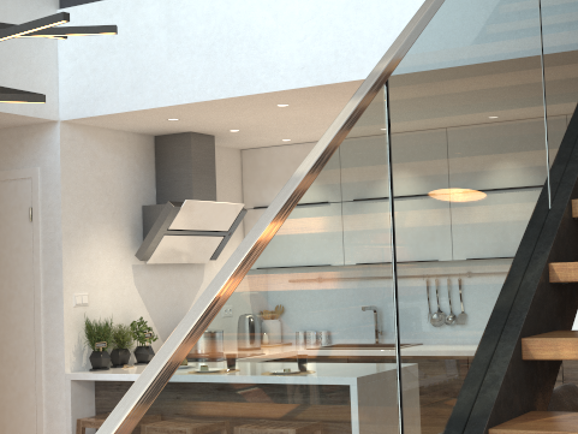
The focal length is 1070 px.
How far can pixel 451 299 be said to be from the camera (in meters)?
2.25

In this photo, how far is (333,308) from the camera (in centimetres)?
179

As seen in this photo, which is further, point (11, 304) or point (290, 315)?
point (11, 304)

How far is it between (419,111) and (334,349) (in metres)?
0.61

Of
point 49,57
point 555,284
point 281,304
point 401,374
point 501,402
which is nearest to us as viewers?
point 281,304

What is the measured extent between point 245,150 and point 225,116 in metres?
1.75

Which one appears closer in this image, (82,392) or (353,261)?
(353,261)

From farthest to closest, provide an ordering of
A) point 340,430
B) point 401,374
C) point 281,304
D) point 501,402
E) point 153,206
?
1. point 153,206
2. point 501,402
3. point 401,374
4. point 340,430
5. point 281,304

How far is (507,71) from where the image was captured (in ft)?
8.77

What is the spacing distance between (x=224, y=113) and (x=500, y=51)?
4.04 metres

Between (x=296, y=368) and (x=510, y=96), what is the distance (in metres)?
1.27

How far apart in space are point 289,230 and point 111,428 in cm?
51

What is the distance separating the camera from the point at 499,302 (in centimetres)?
251

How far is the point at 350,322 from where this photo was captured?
184cm

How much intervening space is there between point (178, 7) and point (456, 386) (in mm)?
4361

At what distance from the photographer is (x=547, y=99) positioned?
2964mm

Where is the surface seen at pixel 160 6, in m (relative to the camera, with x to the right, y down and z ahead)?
(-0.75, -1.24, 6.25)

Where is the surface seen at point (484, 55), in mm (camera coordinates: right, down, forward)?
(468, -384, 2531)

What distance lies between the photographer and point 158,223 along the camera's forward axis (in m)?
7.03

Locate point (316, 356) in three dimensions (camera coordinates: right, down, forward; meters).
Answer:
(0.04, 0.23, 1.73)

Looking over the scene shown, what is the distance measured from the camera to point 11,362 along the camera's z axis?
22.2 ft

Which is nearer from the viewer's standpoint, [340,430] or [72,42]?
[340,430]

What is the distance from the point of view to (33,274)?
21.9ft
